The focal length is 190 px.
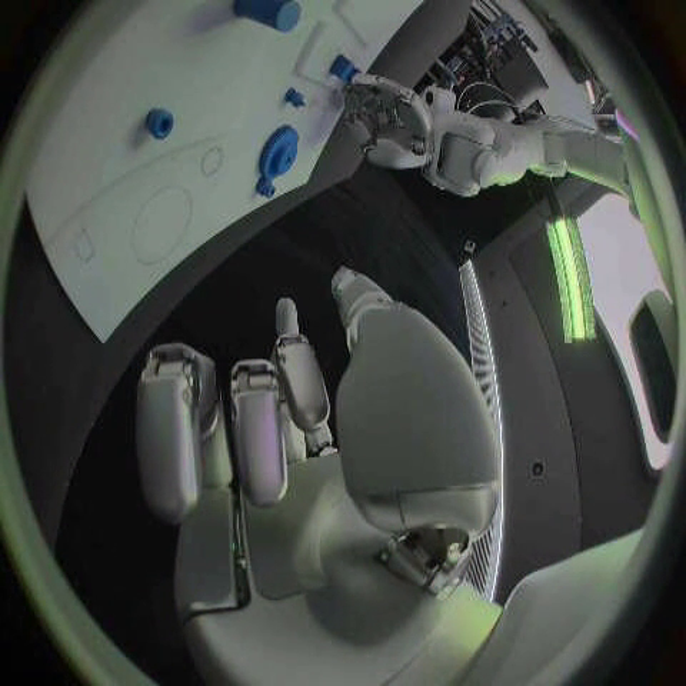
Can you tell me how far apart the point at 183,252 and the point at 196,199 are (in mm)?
55

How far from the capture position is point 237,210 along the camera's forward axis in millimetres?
218

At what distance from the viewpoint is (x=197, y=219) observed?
157 millimetres

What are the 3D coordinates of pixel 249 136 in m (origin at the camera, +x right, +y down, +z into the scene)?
(-0.089, -0.167, 0.140)

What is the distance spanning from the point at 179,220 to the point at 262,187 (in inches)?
4.83

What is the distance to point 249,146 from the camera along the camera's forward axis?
15.2 centimetres

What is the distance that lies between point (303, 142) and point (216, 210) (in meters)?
0.162

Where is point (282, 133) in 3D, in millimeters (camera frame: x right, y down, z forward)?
(-65, -196, 169)

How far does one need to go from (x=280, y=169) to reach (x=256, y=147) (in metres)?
0.045

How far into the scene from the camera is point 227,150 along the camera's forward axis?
13.1 cm

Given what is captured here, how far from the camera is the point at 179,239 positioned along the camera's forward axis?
0.483 feet

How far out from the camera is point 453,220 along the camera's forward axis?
225.9 centimetres

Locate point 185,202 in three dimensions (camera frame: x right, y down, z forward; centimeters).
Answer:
(-13.9, -10.3, 12.5)

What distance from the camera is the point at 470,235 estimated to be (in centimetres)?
228.1

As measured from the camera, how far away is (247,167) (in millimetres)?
176

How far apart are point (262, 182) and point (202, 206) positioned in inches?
3.71

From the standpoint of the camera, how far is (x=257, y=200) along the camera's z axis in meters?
0.247
